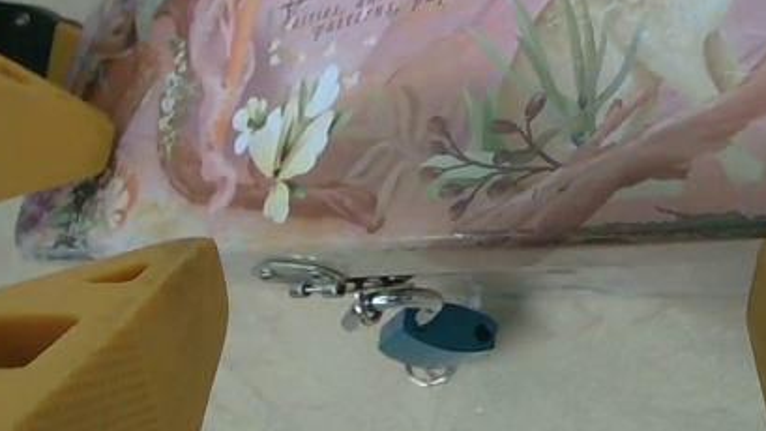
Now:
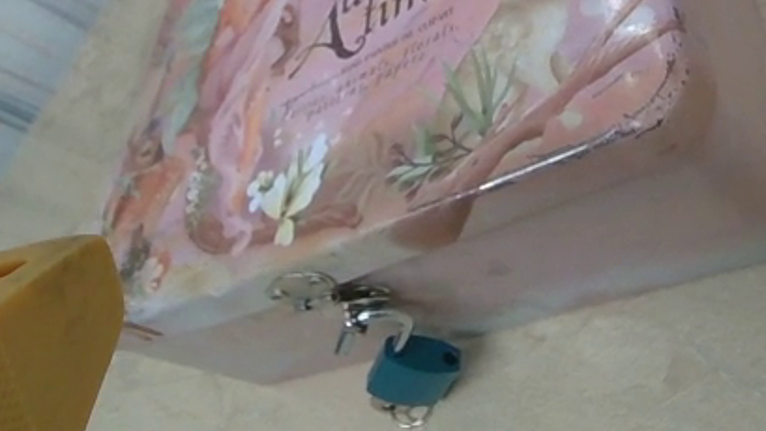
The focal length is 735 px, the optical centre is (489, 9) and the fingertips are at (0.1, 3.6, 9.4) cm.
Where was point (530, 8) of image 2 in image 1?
out of view
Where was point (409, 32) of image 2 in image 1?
out of view
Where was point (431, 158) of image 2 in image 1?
[493, 157]
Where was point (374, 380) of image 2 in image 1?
[387, 343]
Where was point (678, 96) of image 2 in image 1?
out of view
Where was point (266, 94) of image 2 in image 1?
out of view
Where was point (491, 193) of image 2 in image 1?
[587, 246]
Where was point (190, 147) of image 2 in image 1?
[167, 36]
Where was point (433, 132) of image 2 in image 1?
[497, 113]
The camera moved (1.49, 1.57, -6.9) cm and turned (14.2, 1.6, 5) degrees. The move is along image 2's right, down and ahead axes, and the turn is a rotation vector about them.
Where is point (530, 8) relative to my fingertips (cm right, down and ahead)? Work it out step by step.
Match in image 1: out of view, so can't triangulate
Depth by eye ~ 18.4 cm
Right of the camera = (x - centre x) * depth / focal length = (530 - 489) * 18.4 / 735 = 1.0 cm
Down from the camera = (y - centre y) * depth / focal length = (8 - 9) * 18.4 / 735 = 0.0 cm
From the fingertips = (right, down, depth) - fingertips = (1.0, 0.0, 18.4) - (0.1, 3.6, 9.4) = (0.9, -3.6, 9.0) cm
Between the fingers? no
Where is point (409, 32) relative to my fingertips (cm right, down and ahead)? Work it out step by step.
Match in image 1: out of view, so can't triangulate
Depth by eye ~ 21.2 cm
Right of the camera = (x - centre x) * depth / focal length = (409 - 489) * 21.2 / 735 = -2.3 cm
Down from the camera = (y - centre y) * depth / focal length = (32 - 9) * 21.2 / 735 = 0.7 cm
From the fingertips = (right, down, depth) - fingertips = (-2.3, 0.7, 21.2) - (0.1, 3.6, 9.4) = (-2.4, -2.9, 11.8) cm
Between the fingers? no
